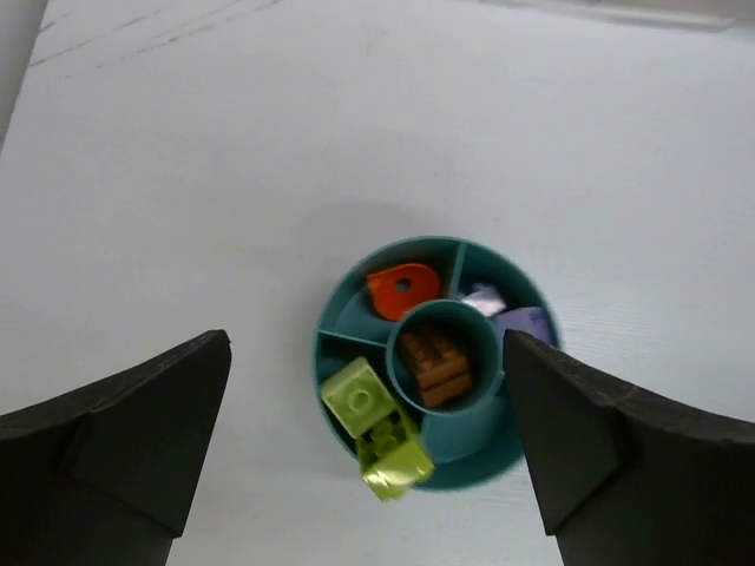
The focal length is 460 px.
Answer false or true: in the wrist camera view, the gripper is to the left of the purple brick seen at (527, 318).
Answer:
true
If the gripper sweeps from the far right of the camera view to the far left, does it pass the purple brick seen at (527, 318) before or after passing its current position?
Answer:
before
